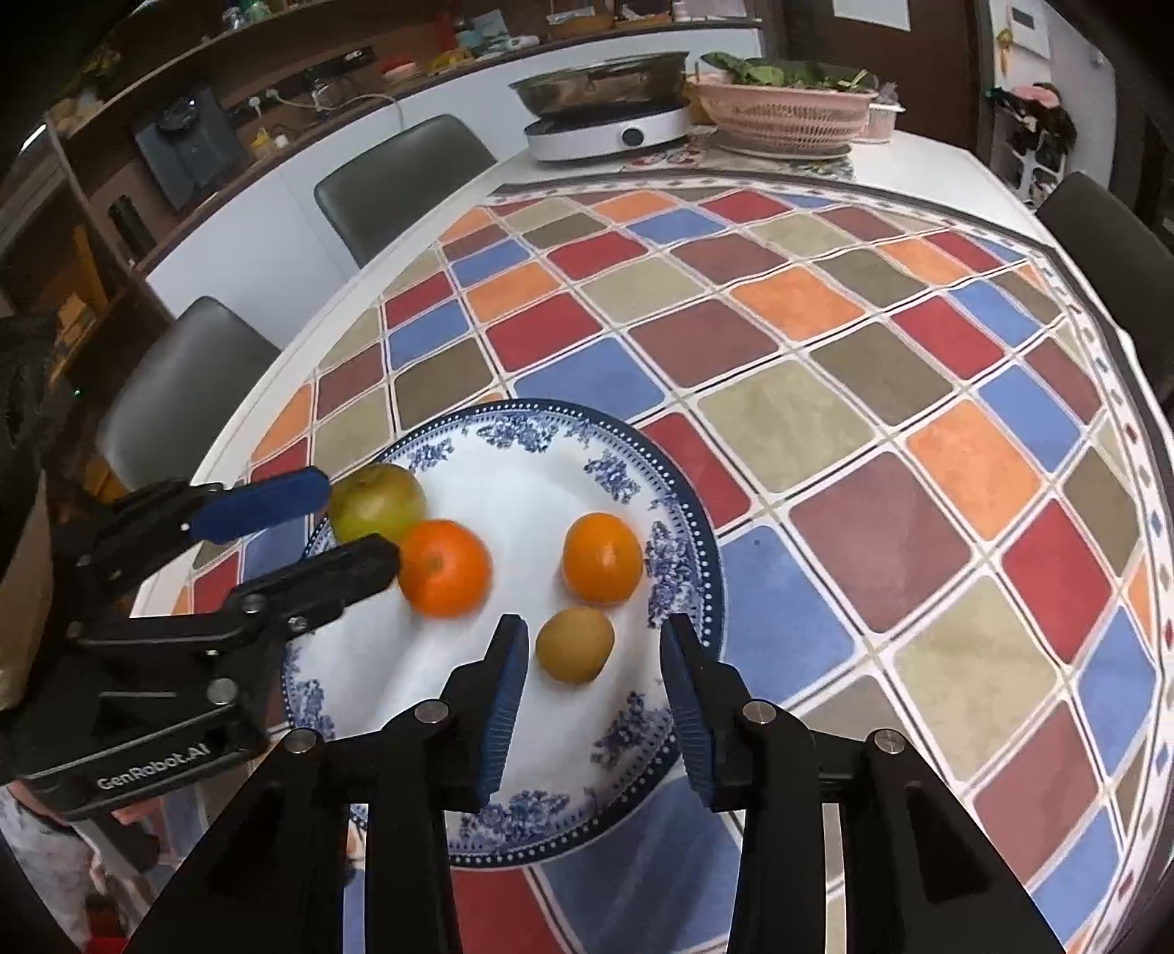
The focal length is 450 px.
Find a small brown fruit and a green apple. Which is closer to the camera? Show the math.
Small brown fruit: at (574, 643), depth ≈ 14.5 cm
Green apple: at (376, 500), depth ≈ 18.4 cm
Compare the depths: 14.5 < 18.4
Answer: small brown fruit
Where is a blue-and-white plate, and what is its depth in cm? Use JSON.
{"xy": [513, 448], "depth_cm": 22.2}
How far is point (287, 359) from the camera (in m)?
0.39
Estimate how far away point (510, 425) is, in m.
0.23
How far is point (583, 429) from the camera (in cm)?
21.1
